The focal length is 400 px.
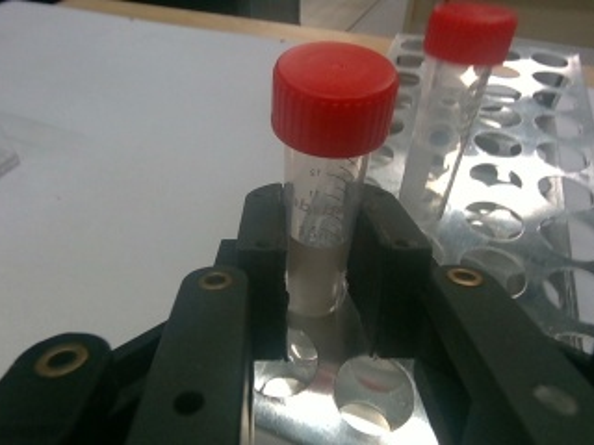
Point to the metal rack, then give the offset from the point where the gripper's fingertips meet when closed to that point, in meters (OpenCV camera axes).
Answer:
(544, 203), offset (0.079, -0.013, 0.028)

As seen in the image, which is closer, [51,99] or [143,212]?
[143,212]

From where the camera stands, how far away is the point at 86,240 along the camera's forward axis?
8.97 inches

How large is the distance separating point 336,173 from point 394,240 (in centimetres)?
1.8

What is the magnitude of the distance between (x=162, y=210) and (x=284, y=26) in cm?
35.7

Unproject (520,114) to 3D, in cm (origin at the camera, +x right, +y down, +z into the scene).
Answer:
(10.1, -4.9, 18.3)

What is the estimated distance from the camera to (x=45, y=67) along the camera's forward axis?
38.8 cm

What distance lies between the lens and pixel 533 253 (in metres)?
0.124

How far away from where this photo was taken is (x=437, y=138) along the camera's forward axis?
0.385ft

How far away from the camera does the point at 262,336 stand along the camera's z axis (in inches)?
3.08

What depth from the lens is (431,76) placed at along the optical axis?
10.9 cm

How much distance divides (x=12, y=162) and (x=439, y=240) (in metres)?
0.288

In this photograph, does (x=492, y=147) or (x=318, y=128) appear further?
(x=492, y=147)

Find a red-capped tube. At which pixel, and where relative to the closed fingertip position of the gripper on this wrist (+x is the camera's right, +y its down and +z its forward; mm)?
(331, 102), offset (-1, -24, -52)

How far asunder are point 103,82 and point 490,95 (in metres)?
0.327

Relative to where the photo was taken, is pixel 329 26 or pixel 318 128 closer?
pixel 318 128

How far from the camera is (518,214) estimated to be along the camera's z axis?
136 mm

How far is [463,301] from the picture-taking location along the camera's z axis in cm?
6.8

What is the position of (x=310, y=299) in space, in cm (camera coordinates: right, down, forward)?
(0.3, 1.9, 9.7)
